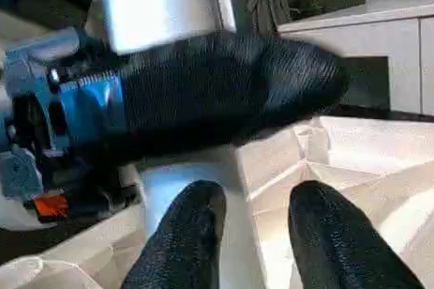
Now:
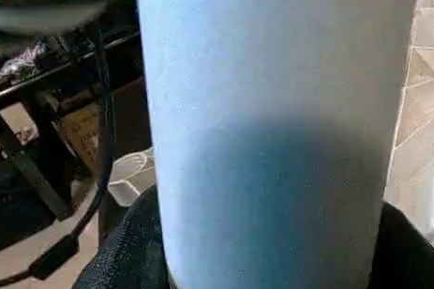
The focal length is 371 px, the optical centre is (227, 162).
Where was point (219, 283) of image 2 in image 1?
out of view
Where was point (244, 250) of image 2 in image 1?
out of view
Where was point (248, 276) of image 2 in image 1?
out of view
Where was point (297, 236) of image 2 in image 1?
out of view
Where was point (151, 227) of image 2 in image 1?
on the gripper
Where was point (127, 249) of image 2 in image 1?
on the gripper
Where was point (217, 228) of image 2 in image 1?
out of view
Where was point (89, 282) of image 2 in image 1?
on the gripper
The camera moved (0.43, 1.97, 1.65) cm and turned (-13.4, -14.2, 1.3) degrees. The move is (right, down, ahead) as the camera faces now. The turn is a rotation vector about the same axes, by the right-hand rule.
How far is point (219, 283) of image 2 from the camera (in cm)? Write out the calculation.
In image 1: out of view, so can't triangulate
Depth ~ 6.5 cm
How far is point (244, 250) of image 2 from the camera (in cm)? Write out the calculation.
In image 1: out of view, so can't triangulate
Depth ~ 6.1 cm
